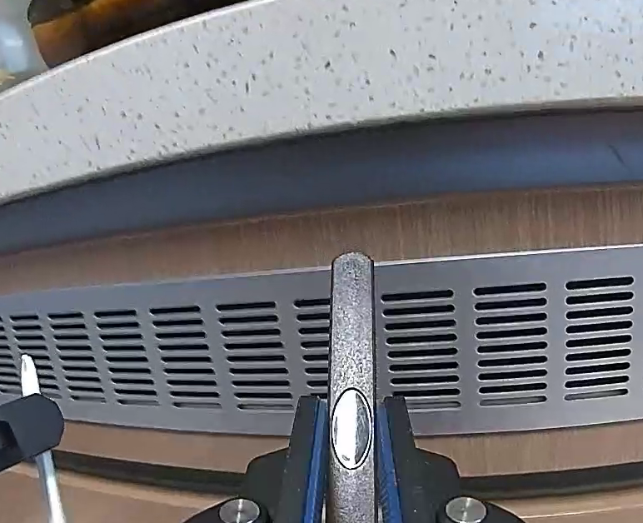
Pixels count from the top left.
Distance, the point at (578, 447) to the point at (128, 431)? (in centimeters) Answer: 23.2 centimetres
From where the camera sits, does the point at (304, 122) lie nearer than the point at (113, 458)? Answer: Yes
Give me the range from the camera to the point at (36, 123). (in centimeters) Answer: 20.7 centimetres
